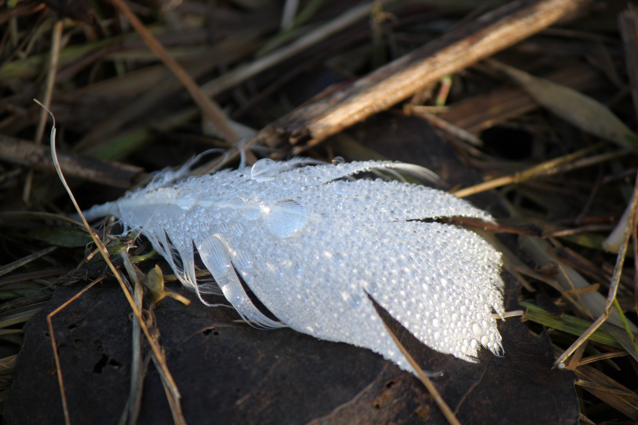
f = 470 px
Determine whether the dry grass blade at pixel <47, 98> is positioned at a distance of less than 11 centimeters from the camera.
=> Yes.
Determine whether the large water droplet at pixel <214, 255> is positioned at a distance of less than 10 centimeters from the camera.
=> Yes.
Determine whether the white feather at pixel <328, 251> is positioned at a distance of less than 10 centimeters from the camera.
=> Yes.
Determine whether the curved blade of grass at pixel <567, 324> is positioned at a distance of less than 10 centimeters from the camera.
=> Yes.
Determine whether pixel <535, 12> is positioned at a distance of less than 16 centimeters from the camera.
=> Yes.
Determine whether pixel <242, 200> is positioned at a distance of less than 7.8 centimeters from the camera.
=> Yes.
